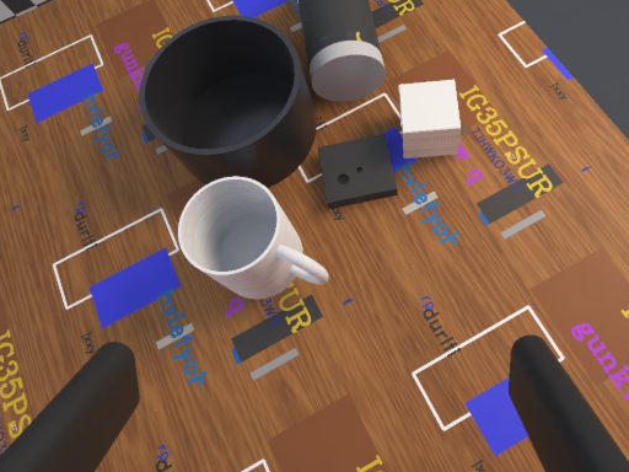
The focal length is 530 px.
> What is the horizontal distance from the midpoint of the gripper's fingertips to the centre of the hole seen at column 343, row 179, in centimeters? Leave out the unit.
18
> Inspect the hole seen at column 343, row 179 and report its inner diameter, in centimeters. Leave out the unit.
1
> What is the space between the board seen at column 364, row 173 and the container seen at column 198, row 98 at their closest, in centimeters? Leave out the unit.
1
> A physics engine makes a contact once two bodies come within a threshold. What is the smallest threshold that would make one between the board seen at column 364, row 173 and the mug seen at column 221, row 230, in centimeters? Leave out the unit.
3
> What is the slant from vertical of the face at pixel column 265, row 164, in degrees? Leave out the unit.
1
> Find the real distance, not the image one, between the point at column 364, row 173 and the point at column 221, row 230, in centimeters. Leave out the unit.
13
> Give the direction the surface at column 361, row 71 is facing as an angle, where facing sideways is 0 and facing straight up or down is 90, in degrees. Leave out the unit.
0
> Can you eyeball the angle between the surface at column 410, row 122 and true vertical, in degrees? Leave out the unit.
90
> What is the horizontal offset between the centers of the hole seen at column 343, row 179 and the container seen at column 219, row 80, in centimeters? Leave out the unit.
11
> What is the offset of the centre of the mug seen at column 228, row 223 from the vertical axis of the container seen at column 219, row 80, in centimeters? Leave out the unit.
13
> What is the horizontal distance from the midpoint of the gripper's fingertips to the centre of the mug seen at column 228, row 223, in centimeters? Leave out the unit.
15
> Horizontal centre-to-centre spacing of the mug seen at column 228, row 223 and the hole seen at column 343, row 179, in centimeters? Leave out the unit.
10
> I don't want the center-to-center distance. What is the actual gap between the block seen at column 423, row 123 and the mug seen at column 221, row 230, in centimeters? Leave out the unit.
11
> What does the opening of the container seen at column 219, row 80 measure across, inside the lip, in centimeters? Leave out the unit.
12
